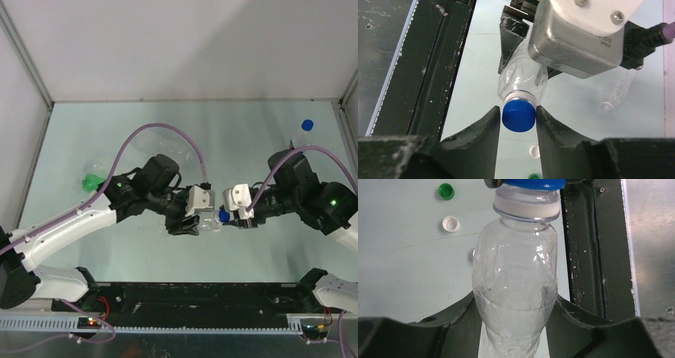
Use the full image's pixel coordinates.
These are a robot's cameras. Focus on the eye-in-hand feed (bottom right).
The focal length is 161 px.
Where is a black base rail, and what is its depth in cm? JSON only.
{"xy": [582, 253], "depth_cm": 32.2}
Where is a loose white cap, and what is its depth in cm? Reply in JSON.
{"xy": [451, 223], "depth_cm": 32.3}
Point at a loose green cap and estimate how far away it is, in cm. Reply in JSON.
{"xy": [446, 190], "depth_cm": 32.7}
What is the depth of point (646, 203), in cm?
32.6
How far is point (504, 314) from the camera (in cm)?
8.7
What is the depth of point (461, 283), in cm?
32.3
